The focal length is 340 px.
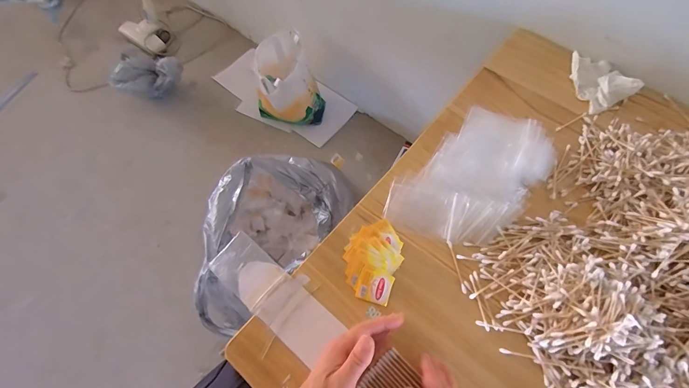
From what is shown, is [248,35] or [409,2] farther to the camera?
[248,35]

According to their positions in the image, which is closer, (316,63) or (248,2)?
(316,63)

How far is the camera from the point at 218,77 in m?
2.346

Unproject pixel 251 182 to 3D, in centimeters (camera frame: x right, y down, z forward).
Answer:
(-33.3, -4.3, 120.6)

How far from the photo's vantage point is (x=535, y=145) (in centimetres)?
54.4

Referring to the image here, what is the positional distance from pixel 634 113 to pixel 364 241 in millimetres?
554

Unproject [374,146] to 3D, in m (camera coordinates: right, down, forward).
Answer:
(0.132, -0.210, 1.475)

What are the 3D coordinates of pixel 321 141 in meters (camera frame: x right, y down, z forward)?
(-0.107, -0.245, 1.559)

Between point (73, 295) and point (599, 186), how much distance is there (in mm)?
1781

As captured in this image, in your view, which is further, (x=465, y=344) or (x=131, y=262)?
(x=131, y=262)

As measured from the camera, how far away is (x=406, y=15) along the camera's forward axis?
4.111 ft

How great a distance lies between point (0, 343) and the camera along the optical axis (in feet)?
4.256

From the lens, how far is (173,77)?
7.314ft

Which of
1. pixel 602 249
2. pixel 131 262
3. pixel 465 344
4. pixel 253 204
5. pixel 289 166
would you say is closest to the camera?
pixel 465 344

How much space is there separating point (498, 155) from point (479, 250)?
15.0 centimetres

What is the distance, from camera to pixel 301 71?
1.314 metres

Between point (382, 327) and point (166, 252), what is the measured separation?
1.257 meters

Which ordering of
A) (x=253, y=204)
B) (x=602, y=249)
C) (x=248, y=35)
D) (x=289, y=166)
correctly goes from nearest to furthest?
(x=602, y=249) < (x=289, y=166) < (x=253, y=204) < (x=248, y=35)

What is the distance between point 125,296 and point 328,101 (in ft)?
3.866

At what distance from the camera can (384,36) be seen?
1333mm

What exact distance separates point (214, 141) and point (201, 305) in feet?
3.546

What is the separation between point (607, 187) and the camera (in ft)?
1.720

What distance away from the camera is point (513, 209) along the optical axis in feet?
1.619
